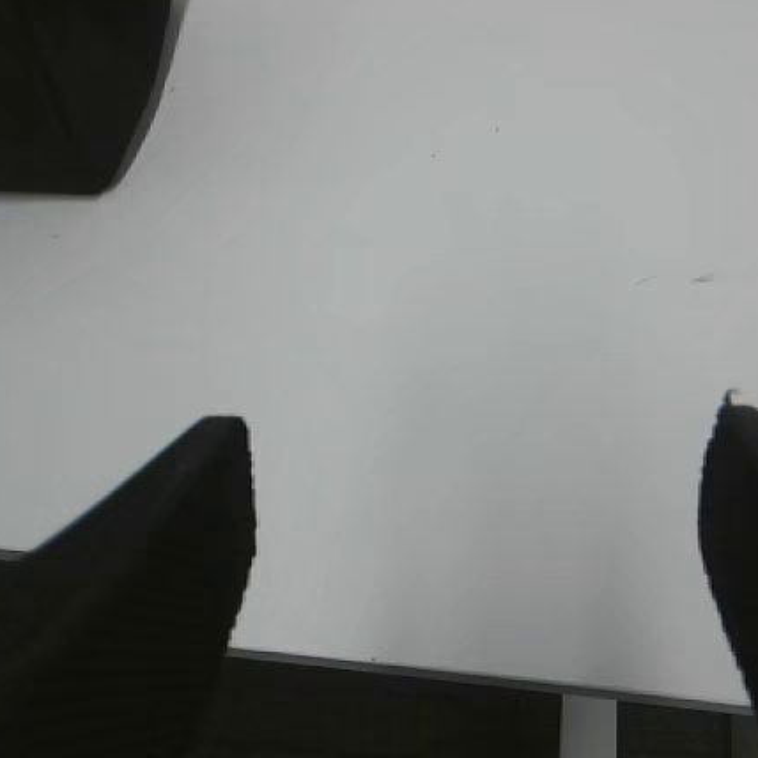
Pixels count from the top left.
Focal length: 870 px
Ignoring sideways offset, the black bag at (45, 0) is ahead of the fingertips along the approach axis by 270 mm.
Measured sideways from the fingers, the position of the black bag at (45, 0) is 168 mm to the left.
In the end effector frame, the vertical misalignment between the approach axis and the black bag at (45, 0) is 38 mm up.
